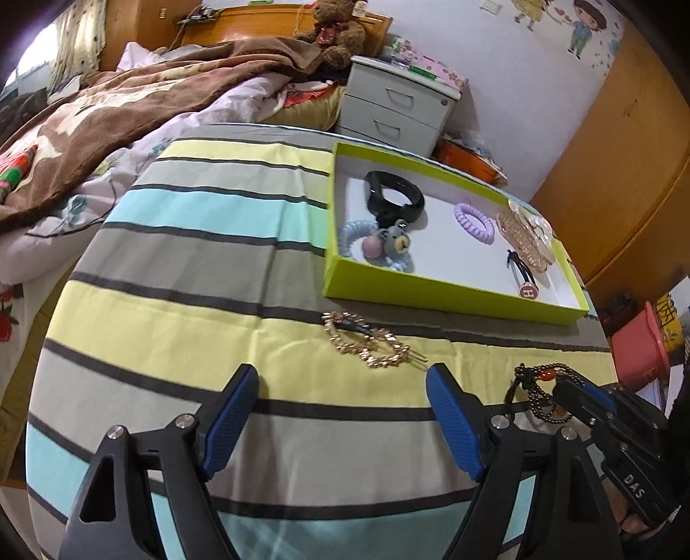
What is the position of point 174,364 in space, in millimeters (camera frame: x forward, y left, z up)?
(112, 85, -34)

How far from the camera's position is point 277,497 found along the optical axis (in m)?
0.091

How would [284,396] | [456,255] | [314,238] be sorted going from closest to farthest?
1. [284,396]
2. [314,238]
3. [456,255]

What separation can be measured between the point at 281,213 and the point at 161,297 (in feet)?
0.344

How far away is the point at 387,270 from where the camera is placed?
134mm

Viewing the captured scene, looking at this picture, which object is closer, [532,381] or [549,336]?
[532,381]

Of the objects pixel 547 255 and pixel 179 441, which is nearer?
pixel 179 441

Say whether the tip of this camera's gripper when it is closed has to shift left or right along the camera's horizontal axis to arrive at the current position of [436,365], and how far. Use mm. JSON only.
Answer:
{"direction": "right", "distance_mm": 43}

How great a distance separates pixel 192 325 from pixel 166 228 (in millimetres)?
83

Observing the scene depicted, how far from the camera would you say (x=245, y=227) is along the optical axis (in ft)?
0.566

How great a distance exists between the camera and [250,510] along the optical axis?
0.277 ft

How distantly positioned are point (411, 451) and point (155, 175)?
11.56 inches

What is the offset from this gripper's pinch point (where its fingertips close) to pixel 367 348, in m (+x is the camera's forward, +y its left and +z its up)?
(0.013, -0.015, 0.006)

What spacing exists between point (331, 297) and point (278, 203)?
9.2 cm

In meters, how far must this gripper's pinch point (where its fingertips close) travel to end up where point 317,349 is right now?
0.016

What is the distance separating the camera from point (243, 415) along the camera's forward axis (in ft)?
0.301

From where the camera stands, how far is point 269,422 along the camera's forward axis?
0.111 meters

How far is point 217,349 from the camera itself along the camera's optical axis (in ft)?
0.403

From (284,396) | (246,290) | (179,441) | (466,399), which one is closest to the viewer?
(179,441)

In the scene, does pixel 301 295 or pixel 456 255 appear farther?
pixel 456 255

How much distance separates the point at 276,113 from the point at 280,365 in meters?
0.754

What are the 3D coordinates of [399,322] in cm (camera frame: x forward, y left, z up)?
(16.0, -3.5, -1.6)

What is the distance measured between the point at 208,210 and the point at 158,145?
315 mm

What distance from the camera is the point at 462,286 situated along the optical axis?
14.4 cm

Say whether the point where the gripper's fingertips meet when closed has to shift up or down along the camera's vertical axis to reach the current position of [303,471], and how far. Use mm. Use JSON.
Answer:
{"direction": "down", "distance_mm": 45}

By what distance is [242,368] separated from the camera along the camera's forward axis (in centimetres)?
10.8

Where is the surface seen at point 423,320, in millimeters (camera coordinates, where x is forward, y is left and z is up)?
(165, -53, -16)
